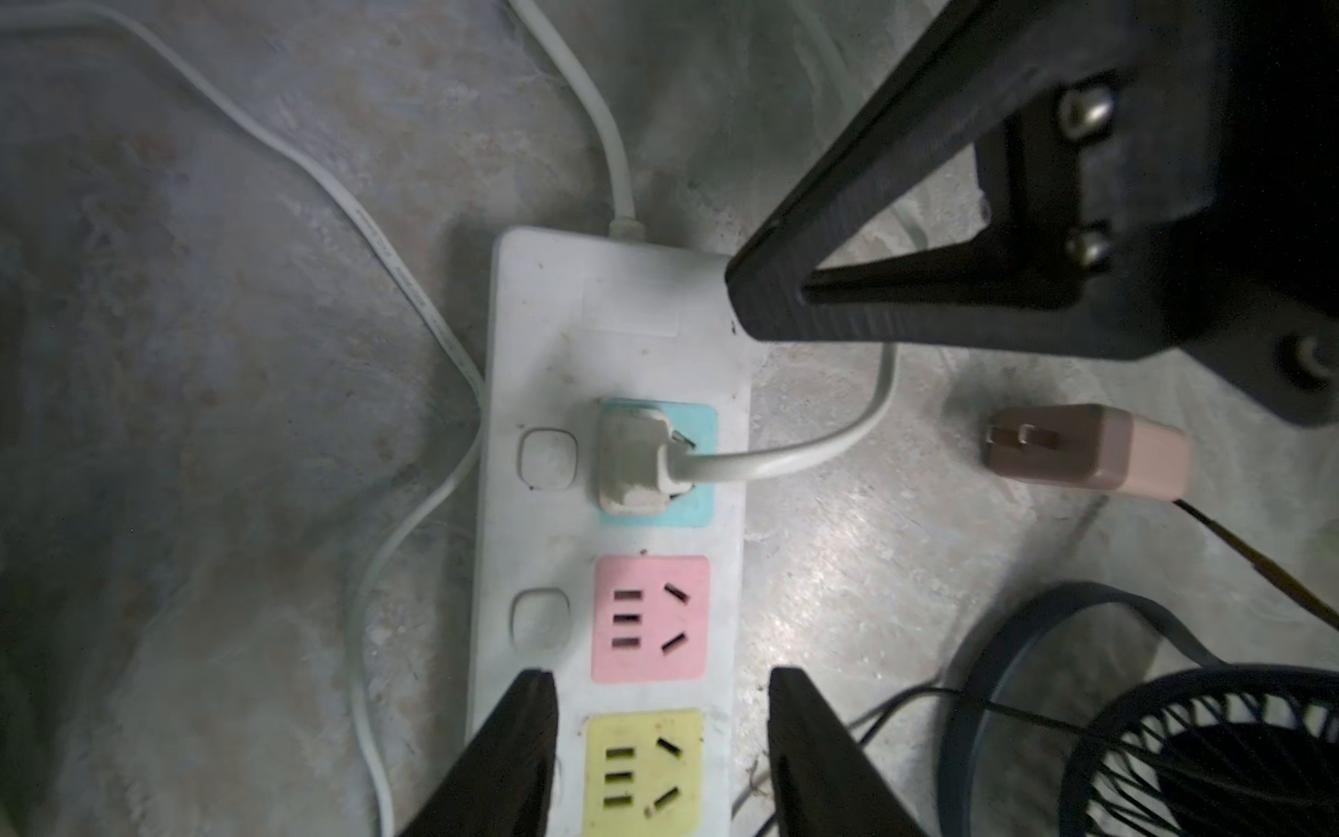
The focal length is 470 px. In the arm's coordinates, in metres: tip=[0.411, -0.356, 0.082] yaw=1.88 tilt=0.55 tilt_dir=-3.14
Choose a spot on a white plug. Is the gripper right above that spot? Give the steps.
White plug: pixel (639, 440)
Going straight down, the gripper lands at: (637, 618)
Offset right in the image ≈ -0.002 m
Offset up in the image ≈ 0.047 m
Image right, in the arm's axes = (cos(yaw), sin(yaw)) = (cos(1.88), sin(1.88)) = (-0.304, 0.953)
Image up, in the arm's axes = (-sin(yaw), cos(yaw)) = (-0.953, -0.304)
Move = offset right * image right + offset up * image up = -0.002 * (-0.304, 0.953) + 0.047 * (-0.953, -0.304) = (-0.044, -0.016) m
New position = tip + move = (0.411, -0.356) + (-0.044, -0.016) = (0.367, -0.372) m
Distance to move = sqrt((-0.044)^2 + (-0.016)^2) = 0.047 m
Lined up (within 0.02 m)? 0.047 >= 0.02, so no
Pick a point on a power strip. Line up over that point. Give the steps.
Power strip: pixel (607, 600)
Going straight down, the gripper lands at: (637, 618)
Offset right in the image ≈ -0.009 m
Offset up in the image ≈ 0.005 m
Image right, in the arm's axes = (cos(yaw), sin(yaw)) = (cos(1.88), sin(1.88)) = (-0.304, 0.953)
Image up, in the arm's axes = (-sin(yaw), cos(yaw)) = (-0.953, -0.304)
Move = offset right * image right + offset up * image up = -0.009 * (-0.304, 0.953) + 0.005 * (-0.953, -0.304) = (-0.002, -0.010) m
New position = tip + move = (0.411, -0.356) + (-0.002, -0.010) = (0.409, -0.366) m
Distance to move = sqrt((-0.002)^2 + (-0.010)^2) = 0.010 m
Lined up already (within 0.02 m)? 0.010 < 0.02, so yes
